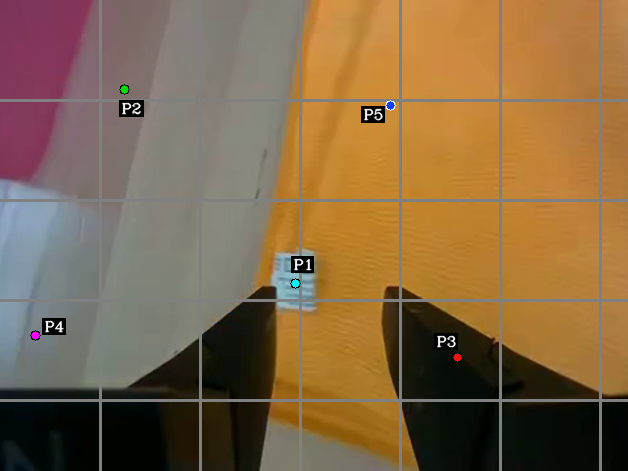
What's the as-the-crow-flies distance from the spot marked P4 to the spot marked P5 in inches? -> 8
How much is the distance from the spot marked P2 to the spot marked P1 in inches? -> 5
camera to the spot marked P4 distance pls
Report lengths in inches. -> 8
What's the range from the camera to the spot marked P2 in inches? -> 8
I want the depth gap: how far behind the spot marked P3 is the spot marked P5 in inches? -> 4
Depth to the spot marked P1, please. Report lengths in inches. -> 6
